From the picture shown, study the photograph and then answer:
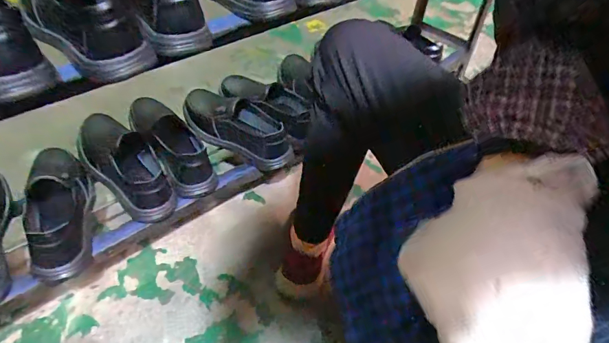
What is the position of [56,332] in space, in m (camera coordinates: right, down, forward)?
(-0.427, 0.276, 0.678)

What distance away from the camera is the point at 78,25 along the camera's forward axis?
0.470 metres

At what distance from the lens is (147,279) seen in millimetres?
761

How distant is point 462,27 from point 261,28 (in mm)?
1329

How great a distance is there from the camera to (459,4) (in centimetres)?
177.1

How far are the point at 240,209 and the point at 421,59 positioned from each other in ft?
1.693

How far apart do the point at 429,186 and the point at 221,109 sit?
1.906 ft

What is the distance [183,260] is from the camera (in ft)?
2.600

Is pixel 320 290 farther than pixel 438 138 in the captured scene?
Yes

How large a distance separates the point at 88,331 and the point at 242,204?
1.261 ft

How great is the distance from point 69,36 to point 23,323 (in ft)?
1.709

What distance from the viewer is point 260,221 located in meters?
0.898

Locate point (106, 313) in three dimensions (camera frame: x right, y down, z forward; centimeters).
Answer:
(-35.6, 25.3, 71.1)

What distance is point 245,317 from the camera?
722 mm

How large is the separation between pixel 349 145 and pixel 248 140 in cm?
29.2

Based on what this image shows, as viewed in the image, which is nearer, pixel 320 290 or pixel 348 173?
pixel 348 173

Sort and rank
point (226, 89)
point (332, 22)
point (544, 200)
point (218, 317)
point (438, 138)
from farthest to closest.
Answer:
point (332, 22) > point (226, 89) > point (218, 317) > point (438, 138) > point (544, 200)

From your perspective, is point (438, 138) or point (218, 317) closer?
point (438, 138)

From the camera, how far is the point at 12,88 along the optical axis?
43.8cm

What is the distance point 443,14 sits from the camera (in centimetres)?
170.7

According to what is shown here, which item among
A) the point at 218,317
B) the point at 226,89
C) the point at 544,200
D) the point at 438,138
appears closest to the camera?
the point at 544,200

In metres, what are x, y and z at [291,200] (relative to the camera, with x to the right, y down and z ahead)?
(-0.032, 0.067, 0.947)

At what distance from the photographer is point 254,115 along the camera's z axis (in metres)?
0.903
